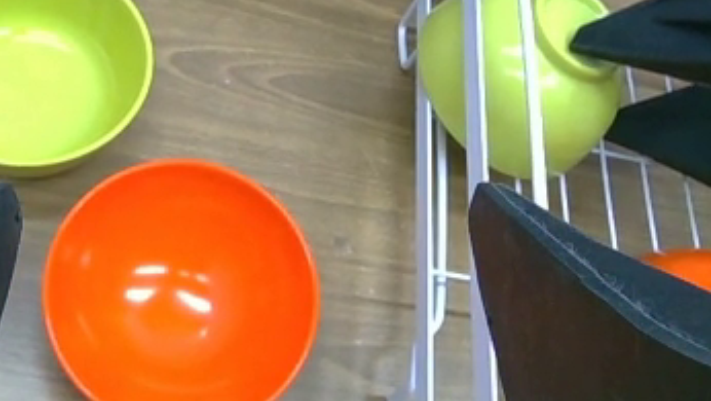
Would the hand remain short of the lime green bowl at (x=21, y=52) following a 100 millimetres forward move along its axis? yes
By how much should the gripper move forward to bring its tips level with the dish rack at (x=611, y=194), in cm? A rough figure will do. 18 centimetres
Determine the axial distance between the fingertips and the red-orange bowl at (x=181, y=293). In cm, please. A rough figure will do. 8 centimetres
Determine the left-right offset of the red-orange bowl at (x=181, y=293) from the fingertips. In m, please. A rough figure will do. left: 0.04 metres
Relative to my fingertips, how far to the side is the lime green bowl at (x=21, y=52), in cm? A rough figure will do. left: 12 centimetres
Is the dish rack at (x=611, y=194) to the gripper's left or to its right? right
